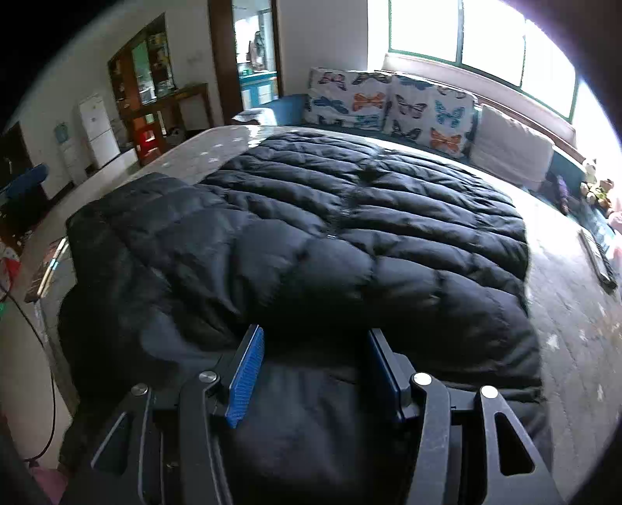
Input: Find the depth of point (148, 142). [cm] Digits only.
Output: 221.8
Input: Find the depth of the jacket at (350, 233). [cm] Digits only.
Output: 20.4
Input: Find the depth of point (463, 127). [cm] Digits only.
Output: 110.4
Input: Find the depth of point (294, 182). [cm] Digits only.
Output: 27.5
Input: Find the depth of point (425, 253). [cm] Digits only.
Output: 17.3
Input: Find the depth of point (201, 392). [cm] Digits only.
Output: 6.2
